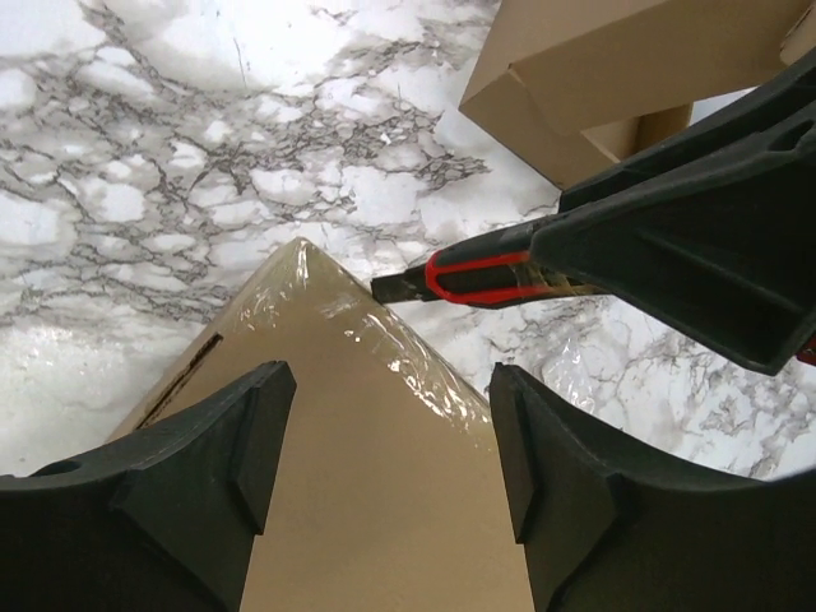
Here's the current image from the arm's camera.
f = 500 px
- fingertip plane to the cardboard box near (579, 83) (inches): 9
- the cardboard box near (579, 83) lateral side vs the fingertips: right
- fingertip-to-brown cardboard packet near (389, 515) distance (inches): 5
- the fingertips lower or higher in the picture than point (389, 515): higher
